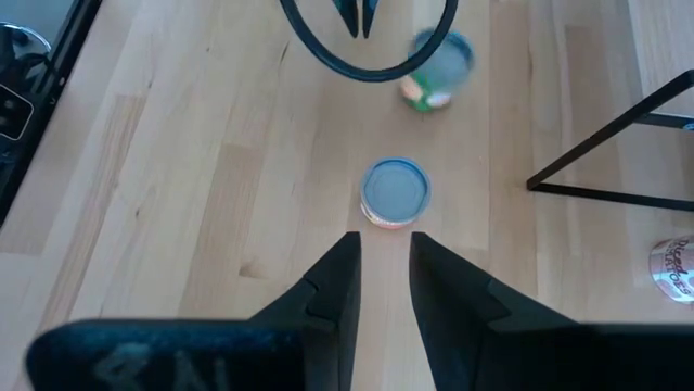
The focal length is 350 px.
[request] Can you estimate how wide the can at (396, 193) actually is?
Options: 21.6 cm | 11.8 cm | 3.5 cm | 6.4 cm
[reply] 6.4 cm
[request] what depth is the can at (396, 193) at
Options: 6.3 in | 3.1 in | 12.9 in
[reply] 12.9 in
